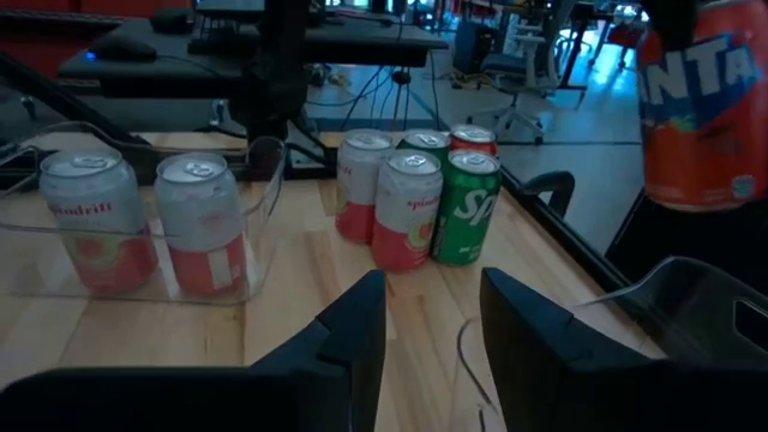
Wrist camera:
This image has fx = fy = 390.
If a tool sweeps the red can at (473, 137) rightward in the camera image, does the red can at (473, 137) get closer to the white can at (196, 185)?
No.
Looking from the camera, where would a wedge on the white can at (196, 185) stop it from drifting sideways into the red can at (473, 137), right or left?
Right.
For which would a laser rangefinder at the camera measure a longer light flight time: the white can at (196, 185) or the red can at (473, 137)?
The red can.
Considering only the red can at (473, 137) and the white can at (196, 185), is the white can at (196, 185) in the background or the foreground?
The foreground.
